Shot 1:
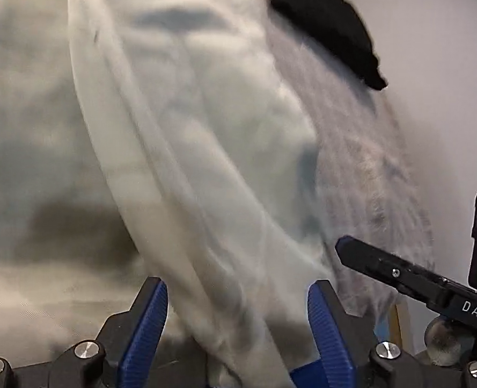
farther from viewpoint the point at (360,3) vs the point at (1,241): the point at (360,3)
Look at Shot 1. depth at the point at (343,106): 412 millimetres
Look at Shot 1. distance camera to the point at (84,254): 143 millimetres
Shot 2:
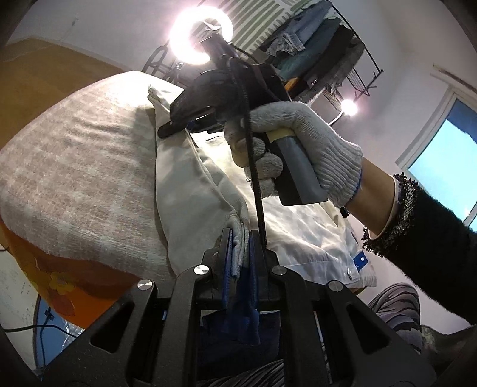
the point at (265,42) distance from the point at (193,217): 1261 millimetres
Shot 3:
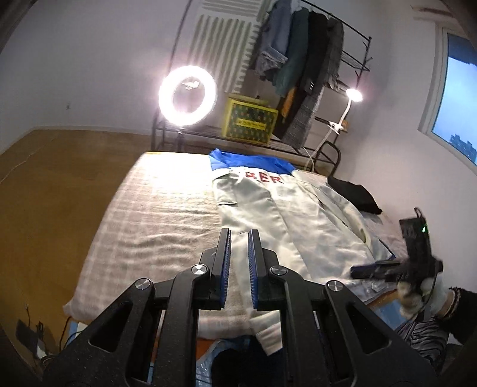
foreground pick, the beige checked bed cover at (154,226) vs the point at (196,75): the beige checked bed cover at (154,226)
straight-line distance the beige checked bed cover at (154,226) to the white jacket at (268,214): 290 millimetres
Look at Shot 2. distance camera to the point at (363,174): 144 millimetres
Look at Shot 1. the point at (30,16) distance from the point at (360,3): 1484 millimetres
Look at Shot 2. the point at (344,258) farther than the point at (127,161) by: 163 millimetres
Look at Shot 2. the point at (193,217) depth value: 155 millimetres
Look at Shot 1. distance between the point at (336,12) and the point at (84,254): 496 millimetres
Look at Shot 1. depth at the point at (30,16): 159 millimetres
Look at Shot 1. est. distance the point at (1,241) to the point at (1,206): 17 millimetres
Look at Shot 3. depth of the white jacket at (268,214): 470 millimetres
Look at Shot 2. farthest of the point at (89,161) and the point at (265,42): the point at (265,42)
